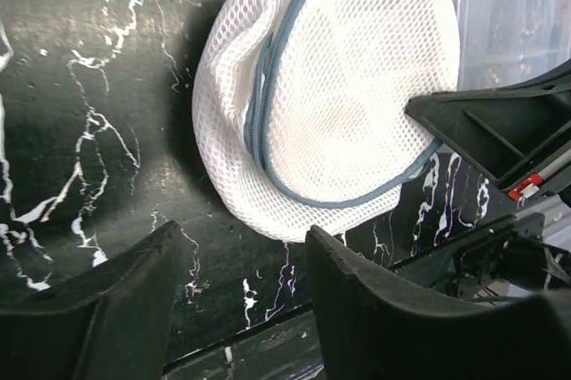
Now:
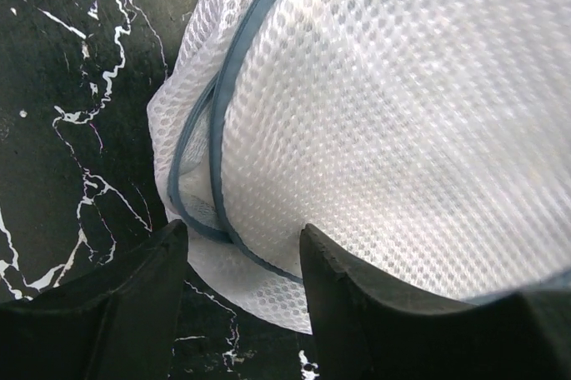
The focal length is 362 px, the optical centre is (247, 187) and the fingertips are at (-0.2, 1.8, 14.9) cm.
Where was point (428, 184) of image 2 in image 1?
[349, 120]
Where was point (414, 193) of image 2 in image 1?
[342, 126]
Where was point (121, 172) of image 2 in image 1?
[120, 113]
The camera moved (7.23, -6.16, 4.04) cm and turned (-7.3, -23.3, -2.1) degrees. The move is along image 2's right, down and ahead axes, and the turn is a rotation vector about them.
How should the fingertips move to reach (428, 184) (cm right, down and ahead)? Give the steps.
Same point in image 1: (349, 120)
Lens distortion: small
With the camera's turn undone = (349, 120) rotated by (7.3, 23.3, 2.1) degrees = (554, 55)
Shift in y = 55 − 184 = -129 px
Pixels from centre = 55 − 187 = -132 px
Depth = (focal length × move down − pixels from centre × move ahead) / shift = (362 × (-6.16) − (-132) × 4.04) / (-129) = (-2229.92 − (-533.28)) / (-129) = -1696.64 / (-129) = 13.2 cm
Right of the camera = (x − centre x) × depth / focal length = (428 − 247) × 13.2 / 362 = 6.6 cm
Down from the camera = (y − centre y) × depth / focal length = (184 − 187) × 13.2 / 362 = -0.1 cm
From the fingertips = (right, down, depth) − fingertips = (6.6, -0.1, 13.2) − (-0.2, 1.8, 14.9) = (6.8, -1.9, -1.7) cm
If I closed now, would that point be between the fingertips? no
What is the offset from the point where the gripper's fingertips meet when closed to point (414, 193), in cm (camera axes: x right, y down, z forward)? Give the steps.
Same point in image 1: (342, 126)
Lens distortion: small
With the camera's turn undone = (342, 126) rotated by (7.3, 23.3, 2.1) degrees = (542, 64)
Shift in y = 64 − 193 = -129 px
Pixels from centre = 64 − 187 = -123 px
Depth = (focal length × move down − pixels from centre × move ahead) / shift = (362 × (-6.16) − (-123) × 4.04) / (-129) = (-2229.92 − (-496.92)) / (-129) = -1733 / (-129) = 13.4 cm
Right of the camera = (x − centre x) × depth / focal length = (414 − 247) × 13.4 / 362 = 6.2 cm
Down from the camera = (y − centre y) × depth / focal length = (193 − 187) × 13.4 / 362 = 0.2 cm
From the fingertips = (right, down, depth) − fingertips = (6.2, 0.2, 13.4) − (-0.2, 1.8, 14.9) = (6.4, -1.6, -1.5) cm
If I closed now, would that point be between the fingertips? no
